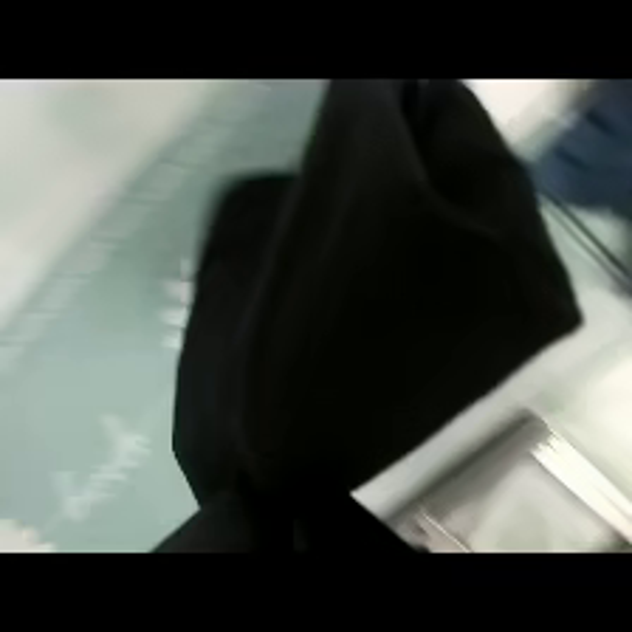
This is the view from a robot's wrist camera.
Could you tell me how far apart point x=40, y=438 and point x=142, y=362 really are?
roughly 11.3 centimeters
Can you estimate how far point x=74, y=413 is from point x=60, y=125?
roughly 21.8 centimeters
Tell me how far into the scene point x=74, y=413 sits, measured from the camera.
roughly 51.7 centimeters
How far is point x=80, y=339 from where the picture was taken?
roughly 49.9 centimeters
How far is point x=627, y=356 away from point x=26, y=402?
roughly 44.5 centimeters
